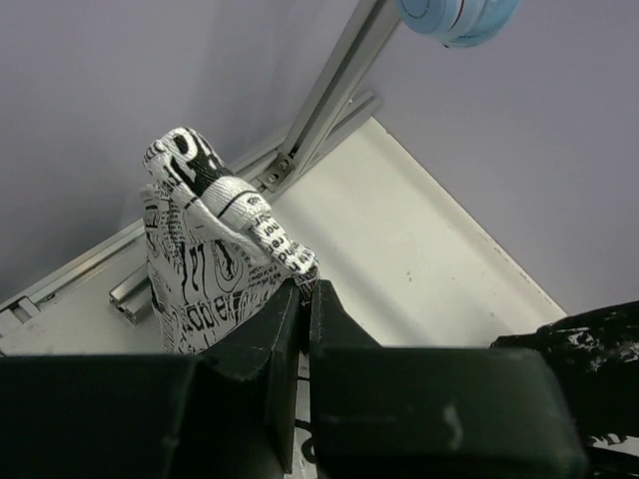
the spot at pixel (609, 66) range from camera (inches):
21.2
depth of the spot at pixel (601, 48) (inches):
21.0
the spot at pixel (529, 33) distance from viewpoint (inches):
22.6
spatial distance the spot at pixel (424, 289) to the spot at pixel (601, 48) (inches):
16.7
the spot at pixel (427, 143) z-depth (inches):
30.6
